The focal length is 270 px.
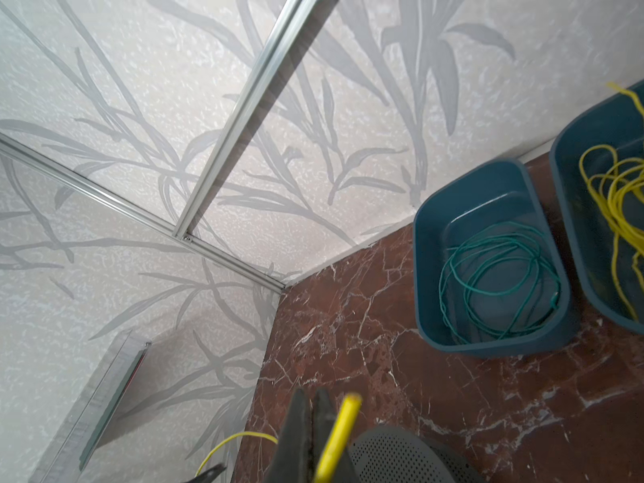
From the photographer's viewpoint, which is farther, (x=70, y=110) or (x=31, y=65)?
(x=70, y=110)

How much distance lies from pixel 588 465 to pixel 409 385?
196 mm

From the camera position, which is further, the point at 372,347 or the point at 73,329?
the point at 73,329

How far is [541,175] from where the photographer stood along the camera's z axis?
40.8cm

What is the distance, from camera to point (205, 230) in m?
0.83

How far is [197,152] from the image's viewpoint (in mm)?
595

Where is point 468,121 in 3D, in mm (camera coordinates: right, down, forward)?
(231, -178, 447)

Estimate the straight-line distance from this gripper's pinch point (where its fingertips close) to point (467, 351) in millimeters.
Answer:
284

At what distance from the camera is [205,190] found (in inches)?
24.55

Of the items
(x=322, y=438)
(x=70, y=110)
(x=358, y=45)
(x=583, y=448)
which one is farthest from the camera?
(x=70, y=110)

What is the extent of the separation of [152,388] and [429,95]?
878mm

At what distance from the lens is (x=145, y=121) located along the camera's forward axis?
55.4cm

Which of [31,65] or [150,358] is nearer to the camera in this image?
[31,65]

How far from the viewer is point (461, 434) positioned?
13.10 inches

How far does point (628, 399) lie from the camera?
0.25 m

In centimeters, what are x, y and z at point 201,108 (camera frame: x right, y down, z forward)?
(-23.4, -23.8, 51.1)

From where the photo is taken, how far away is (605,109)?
1.036ft

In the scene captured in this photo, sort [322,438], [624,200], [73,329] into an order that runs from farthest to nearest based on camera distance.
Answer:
[73,329]
[624,200]
[322,438]

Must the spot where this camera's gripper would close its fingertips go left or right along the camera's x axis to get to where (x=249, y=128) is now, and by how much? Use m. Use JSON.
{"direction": "left", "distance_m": 0.138}

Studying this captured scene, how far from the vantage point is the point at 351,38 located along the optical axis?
0.39 metres

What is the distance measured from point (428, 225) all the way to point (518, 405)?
258 mm

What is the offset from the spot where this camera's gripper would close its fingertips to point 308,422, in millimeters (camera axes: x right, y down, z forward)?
(3, -4, -19)

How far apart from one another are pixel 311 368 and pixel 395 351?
0.24 metres

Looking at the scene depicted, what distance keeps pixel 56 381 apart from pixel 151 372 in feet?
0.63

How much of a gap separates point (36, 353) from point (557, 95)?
42.71 inches

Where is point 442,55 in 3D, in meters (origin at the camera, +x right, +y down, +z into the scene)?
(0.164, -0.240, 0.387)

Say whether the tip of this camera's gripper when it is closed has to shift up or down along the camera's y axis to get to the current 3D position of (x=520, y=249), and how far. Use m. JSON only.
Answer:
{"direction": "up", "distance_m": 0.041}
